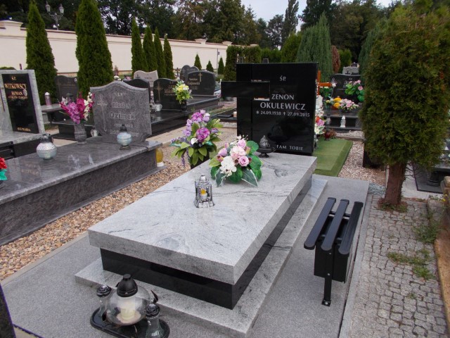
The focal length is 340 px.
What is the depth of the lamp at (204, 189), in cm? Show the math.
Edges: (201, 174), (205, 206)
Physical size ≈ 23.2 cm
Size in the image = sqrt((205 - 201)^2 + (206 - 174)^2) = 32 px
Distance from the camera = focal length * physical size / size in the image = 340 * 23.2 / 32 = 246.5 cm
